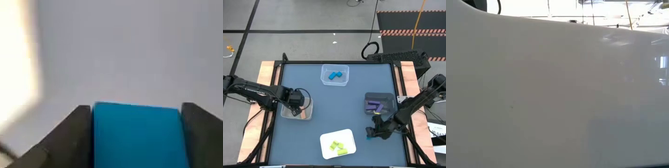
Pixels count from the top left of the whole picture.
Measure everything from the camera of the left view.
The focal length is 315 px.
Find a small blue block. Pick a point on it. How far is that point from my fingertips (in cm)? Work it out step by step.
Where the fingertips would meet: pixel (131, 117), depth ≈ 10.9 cm
Small blue block: pixel (141, 145), depth ≈ 9.0 cm
Ahead = object depth − fingertip depth = 9.0 − 10.9 = -1.9 cm
Right of the fingertips ≈ 0.1 cm
Down from the fingertips ≈ 0.5 cm
Distance = √(ahead² + right² + down²) = √((-1.9)² + 0.1² + 0.5²) = 2.0 cm
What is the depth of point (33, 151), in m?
0.07
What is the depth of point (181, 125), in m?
0.10
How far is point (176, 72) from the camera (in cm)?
15.8
